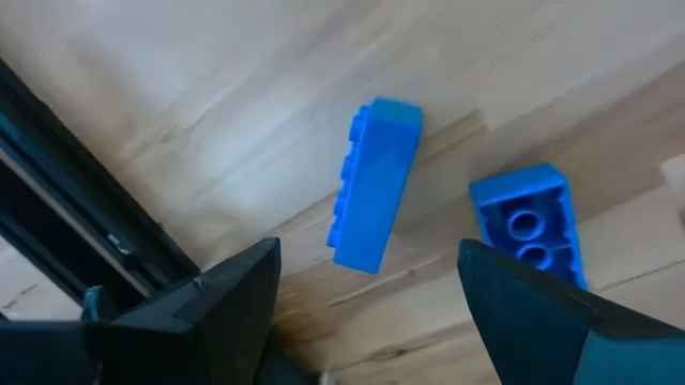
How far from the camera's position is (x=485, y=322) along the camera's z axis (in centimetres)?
9.1

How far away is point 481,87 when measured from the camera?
128mm

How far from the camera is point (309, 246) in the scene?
0.559ft

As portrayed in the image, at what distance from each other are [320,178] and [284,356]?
0.121 meters

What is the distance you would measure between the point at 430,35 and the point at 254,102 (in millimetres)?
73

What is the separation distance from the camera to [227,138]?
15.2cm

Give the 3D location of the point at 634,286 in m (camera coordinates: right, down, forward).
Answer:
(0.128, 0.040, 0.152)

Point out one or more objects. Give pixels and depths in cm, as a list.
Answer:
- long brick [375,184]: 12.2 cm

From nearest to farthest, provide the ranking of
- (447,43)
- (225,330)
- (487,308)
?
(225,330) → (487,308) → (447,43)

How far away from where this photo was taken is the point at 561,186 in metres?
0.120

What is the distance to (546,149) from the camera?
0.133m

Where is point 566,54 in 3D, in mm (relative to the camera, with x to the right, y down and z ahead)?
(77, -49, 118)

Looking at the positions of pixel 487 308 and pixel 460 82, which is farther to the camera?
pixel 460 82

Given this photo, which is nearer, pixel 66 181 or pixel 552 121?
pixel 552 121

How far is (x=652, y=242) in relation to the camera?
0.142 meters

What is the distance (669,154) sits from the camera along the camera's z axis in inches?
4.99

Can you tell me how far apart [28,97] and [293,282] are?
0.150 metres

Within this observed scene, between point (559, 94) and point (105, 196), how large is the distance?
7.94 inches
